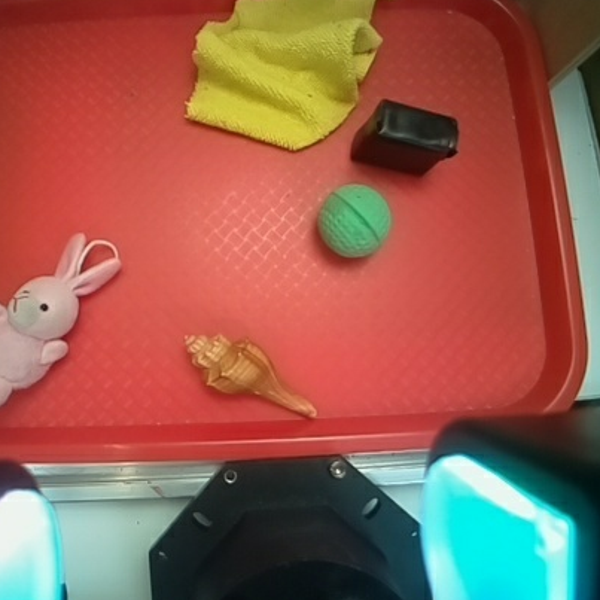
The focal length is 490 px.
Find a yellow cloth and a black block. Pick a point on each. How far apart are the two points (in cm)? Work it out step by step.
Yellow cloth: pixel (285, 66), depth ≈ 30.5 cm
Black block: pixel (404, 136), depth ≈ 27.7 cm
Gap in the image plane ≈ 8.4 cm
Depth gap = 30.5 - 27.7 = 2.8 cm
Distance = √(gap in the image plane² + depth gap²) = √(8.4² + 2.8²) = 8.9 cm
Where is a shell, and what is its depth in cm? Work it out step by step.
Pixel: (247, 374)
Edge pixels: (246, 394), (259, 346)
Size in the image = √((259 - 246)² + (394 - 346)²) = 50 px
Real size ≈ 2.8 cm
Distance = focal length · real size / size in the image = 490 · 2.8 / 50 = 27.4 cm
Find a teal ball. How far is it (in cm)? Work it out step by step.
Pixel: (355, 221)
Edge pixels: (338, 253), (371, 188)
Size in the image = √((371 - 338)² + (253 - 188)²) = 73 px
Real size ≈ 4.1 cm
Distance = focal length · real size / size in the image = 490 · 4.1 / 73 = 27.5 cm
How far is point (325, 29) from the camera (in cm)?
29.9
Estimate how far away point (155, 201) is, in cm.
30.1
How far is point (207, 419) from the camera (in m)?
0.287
